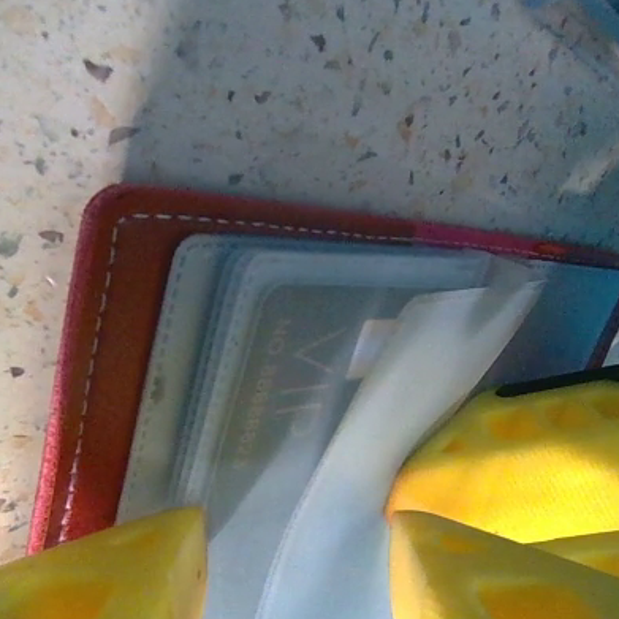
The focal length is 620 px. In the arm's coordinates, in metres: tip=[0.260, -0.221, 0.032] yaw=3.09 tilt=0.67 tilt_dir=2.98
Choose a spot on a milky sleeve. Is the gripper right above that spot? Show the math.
Milky sleeve: at (328, 508)
Where the gripper would land: (251, 494)
Gap right in the picture ≈ 0.018 m
Gap up in the picture ≈ -0.015 m
Picture right, in the arm's axes = (cos(yaw), sin(yaw)) = (cos(3.09), sin(3.09)) = (-0.999, 0.052)
Picture up, in the arm's axes = (-sin(yaw), cos(yaw)) = (-0.052, -0.999)
Move = gap right × picture right + gap up × picture up = 0.018 × (-0.999, 0.052) + (-0.015) × (-0.052, -0.999) = (-0.017, 0.016) m
New position = tip + move = (0.260, -0.221) + (-0.017, 0.016) = (0.243, -0.205) m
Distance to move = √((-0.017)² + 0.016²) = 0.023 m
Lined up (within 0.02 m)? 0.023 ≥ 0.02, so no
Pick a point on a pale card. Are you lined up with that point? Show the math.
Pale card: at (258, 396)
Where the gripper would land: (251, 494)
Gap right in the picture ≈ 0.002 m
Gap up in the picture ≈ 0.020 m
Picture right, in the arm's axes = (cos(yaw), sin(yaw)) = (cos(3.09), sin(3.09)) = (-0.999, 0.052)
Picture up, in the arm's axes = (-sin(yaw), cos(yaw)) = (-0.052, -0.999)
Move = gap right × picture right + gap up × picture up = 0.002 × (-0.999, 0.052) + 0.020 × (-0.052, -0.999) = (-0.003, -0.020) m
New position = tip + move = (0.260, -0.221) + (-0.003, -0.020) = (0.257, -0.241) m
Distance to move = √((-0.003)² + (-0.020)²) = 0.02022 m
Lined up (within 0.02 m)? 0.02022 ≥ 0.02, so no
